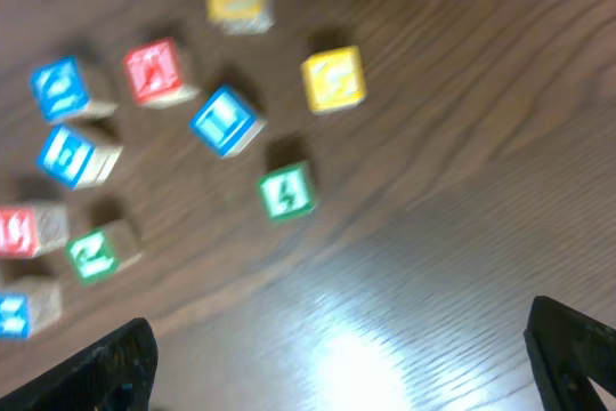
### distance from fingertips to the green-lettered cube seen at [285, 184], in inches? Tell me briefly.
roughly 6 in

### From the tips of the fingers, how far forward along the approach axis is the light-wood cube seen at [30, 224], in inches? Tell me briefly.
6 in forward.

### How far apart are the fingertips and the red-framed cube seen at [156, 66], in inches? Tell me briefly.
That's about 8 in.

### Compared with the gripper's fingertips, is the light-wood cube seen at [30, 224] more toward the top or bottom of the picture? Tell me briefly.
The light-wood cube seen at [30, 224] is closer to the top edge than the gripper's fingertips.

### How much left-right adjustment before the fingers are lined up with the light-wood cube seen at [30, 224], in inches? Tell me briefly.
Roughly 8 in to the left.

